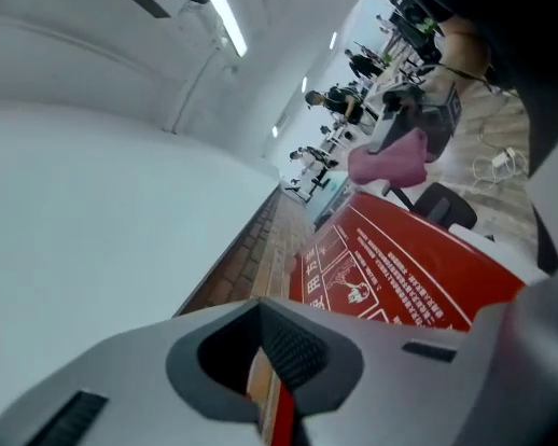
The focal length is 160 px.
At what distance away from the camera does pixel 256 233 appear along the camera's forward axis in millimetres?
948

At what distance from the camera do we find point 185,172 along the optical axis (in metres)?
0.70

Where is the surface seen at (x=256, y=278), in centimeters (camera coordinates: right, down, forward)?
(-8.2, 21.4, 60.7)

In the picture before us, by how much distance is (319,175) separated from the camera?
135.07 inches

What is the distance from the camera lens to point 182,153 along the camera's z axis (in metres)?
0.98

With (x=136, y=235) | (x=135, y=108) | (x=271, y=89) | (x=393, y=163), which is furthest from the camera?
(x=271, y=89)

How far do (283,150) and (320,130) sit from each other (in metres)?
1.05

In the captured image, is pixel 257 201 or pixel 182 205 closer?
pixel 182 205

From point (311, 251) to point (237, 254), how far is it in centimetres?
44.7

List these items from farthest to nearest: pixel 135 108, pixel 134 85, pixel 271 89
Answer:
1. pixel 271 89
2. pixel 135 108
3. pixel 134 85

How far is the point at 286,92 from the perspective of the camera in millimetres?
2904

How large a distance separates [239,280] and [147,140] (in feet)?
3.48

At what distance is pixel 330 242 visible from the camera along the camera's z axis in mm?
246

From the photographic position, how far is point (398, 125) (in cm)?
21.3

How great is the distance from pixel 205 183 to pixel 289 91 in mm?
3401

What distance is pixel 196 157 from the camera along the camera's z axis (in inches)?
42.52

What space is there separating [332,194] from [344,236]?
213.3 centimetres

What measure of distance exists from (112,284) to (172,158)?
843mm

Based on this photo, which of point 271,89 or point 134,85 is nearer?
point 134,85

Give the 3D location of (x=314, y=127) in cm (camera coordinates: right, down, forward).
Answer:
(91.9, -235.5, 371.8)

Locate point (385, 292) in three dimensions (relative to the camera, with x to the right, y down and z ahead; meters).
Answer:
(0.085, 0.055, 0.115)

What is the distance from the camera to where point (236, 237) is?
503 millimetres

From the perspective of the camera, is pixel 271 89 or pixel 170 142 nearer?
pixel 170 142
